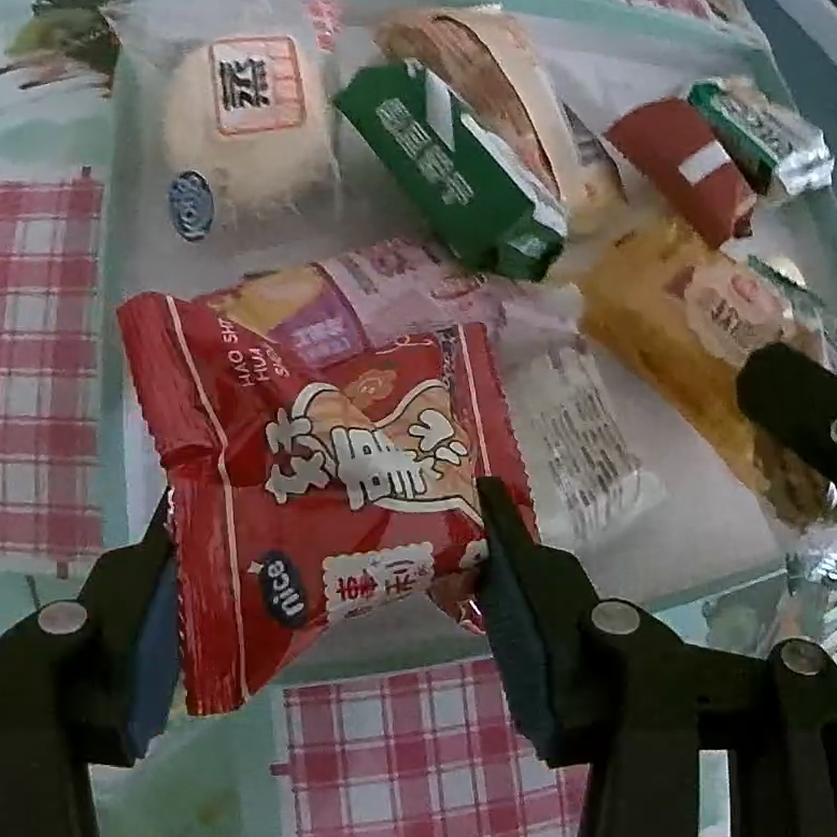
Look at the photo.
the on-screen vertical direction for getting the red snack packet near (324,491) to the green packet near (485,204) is up
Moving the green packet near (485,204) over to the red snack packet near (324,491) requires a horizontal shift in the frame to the left.
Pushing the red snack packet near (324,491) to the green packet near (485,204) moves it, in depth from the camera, farther
